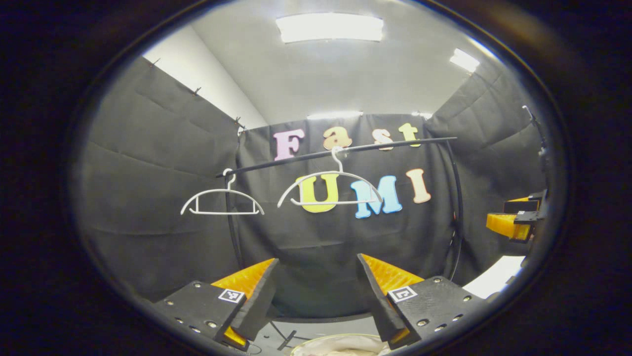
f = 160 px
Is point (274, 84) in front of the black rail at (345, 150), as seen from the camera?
No.
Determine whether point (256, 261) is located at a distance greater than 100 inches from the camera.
No.
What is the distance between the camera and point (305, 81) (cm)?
Approximately 207.0 centimetres.
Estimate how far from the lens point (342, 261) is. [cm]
That's 93.5 centimetres.
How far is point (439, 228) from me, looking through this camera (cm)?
About 79.9 centimetres from the camera.
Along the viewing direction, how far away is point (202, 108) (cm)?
Looks like 92.7 centimetres.
